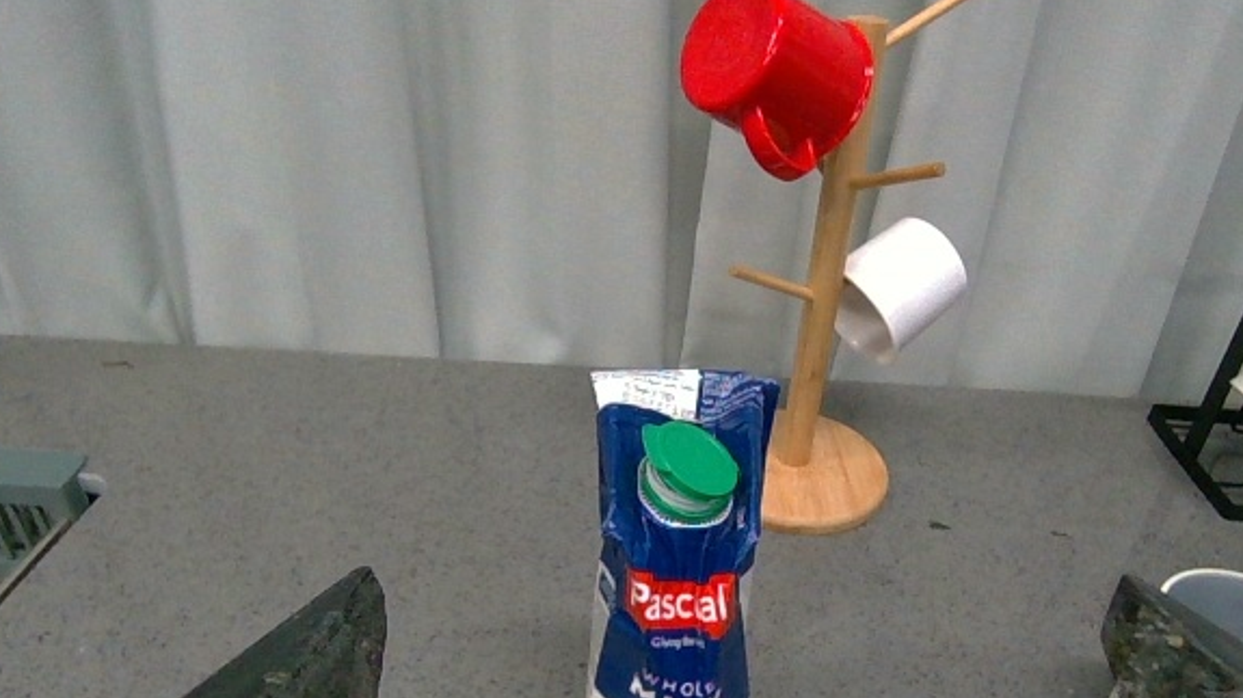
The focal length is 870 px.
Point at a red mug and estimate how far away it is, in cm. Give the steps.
Location: (781, 72)
Opposite edges: (707, 3), (849, 132)
Apparent span = √((849 - 707)² + (132 - 3)²) = 192 px
Physical span ≈ 9.1 cm
Distance = focal length × physical span / apparent span = 870 × 9.1 / 192 = 41.2 cm
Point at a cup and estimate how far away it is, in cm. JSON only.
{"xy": [906, 277], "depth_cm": 51.3}
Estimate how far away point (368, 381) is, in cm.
67.7
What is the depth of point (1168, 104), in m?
0.585
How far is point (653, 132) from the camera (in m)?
0.608
